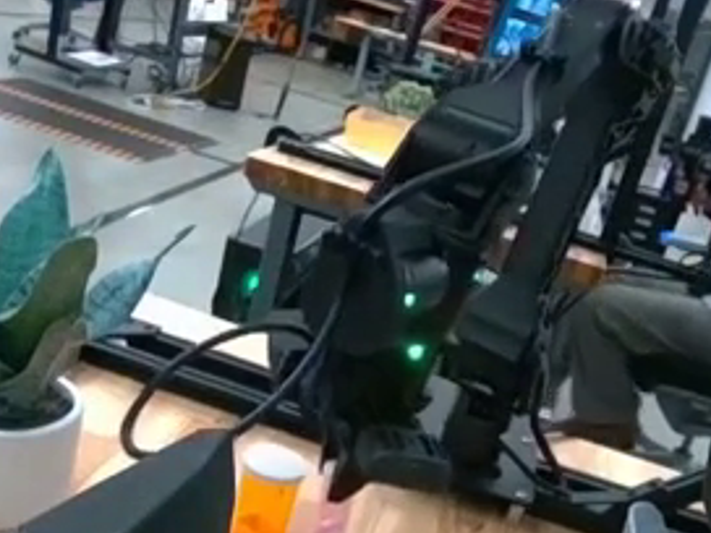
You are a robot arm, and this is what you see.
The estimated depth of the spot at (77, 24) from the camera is 553.4 cm.
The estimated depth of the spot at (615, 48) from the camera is 58.9 cm.
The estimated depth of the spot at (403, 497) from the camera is 72.1 cm.
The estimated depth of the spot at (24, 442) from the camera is 55.3 cm.
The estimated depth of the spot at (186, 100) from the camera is 558.2 cm.
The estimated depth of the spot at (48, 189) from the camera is 59.4 cm.
